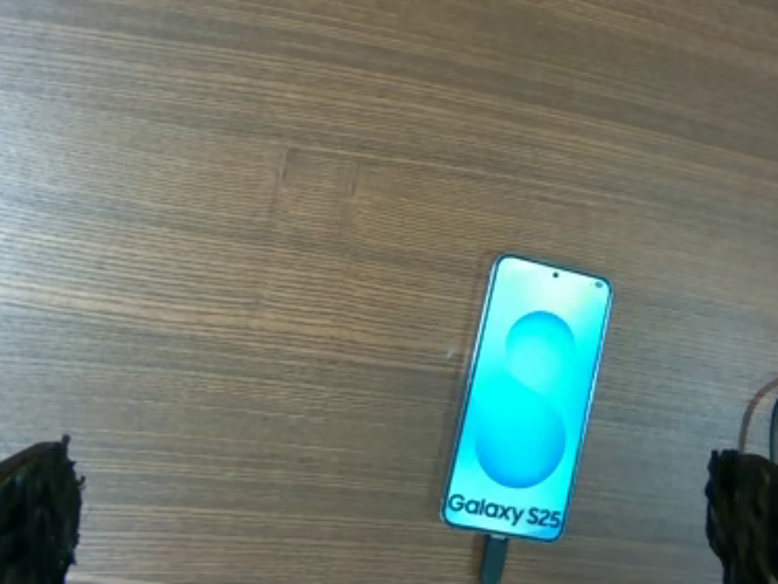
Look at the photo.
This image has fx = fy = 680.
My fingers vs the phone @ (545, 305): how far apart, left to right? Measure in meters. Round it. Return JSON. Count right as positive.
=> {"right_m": 0.08}
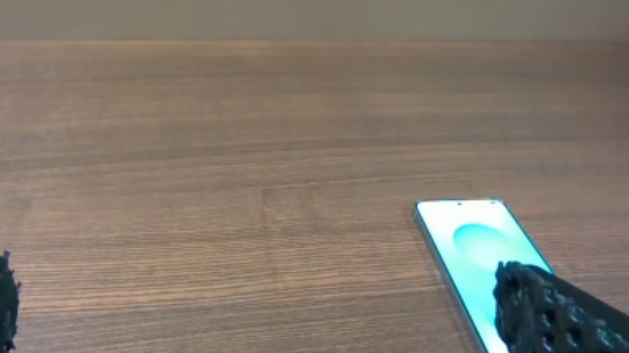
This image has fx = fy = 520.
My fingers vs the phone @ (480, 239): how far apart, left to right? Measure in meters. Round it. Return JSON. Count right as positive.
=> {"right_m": 0.15}
